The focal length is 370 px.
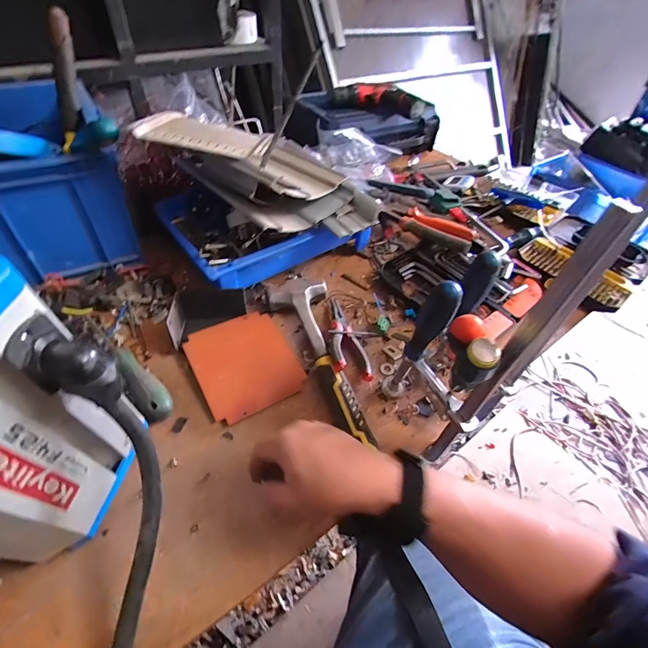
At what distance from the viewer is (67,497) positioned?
0.31m

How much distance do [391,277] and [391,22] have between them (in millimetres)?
1519

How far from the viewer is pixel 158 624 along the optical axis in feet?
1.06

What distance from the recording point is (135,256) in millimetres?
606

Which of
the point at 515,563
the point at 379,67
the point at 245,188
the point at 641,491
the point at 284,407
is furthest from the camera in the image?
the point at 379,67

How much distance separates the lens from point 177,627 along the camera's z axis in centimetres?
32.5

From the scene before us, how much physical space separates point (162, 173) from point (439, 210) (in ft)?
1.65

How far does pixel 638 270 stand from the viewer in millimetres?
656

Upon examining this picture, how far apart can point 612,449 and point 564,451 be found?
0.16 metres

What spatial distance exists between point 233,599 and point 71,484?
17.9 cm

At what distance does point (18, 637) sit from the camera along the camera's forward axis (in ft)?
1.01

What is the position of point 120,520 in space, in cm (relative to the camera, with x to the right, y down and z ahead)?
(-20.4, 19.7, 37.3)

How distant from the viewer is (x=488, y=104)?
2.00 m

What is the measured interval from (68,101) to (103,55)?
0.863ft

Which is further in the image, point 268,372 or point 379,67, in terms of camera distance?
point 379,67

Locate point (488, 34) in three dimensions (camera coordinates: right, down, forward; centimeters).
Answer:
(82.8, -145.6, 186.6)

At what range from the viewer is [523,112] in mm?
2201

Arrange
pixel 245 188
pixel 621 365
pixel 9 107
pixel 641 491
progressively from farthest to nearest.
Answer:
pixel 621 365
pixel 641 491
pixel 9 107
pixel 245 188

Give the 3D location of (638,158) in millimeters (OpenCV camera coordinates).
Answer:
(1413, -742, 1667)

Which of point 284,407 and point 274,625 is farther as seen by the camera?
point 274,625

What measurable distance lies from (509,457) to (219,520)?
99.9 cm

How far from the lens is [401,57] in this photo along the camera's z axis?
162.5 centimetres

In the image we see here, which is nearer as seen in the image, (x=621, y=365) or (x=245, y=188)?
(x=245, y=188)
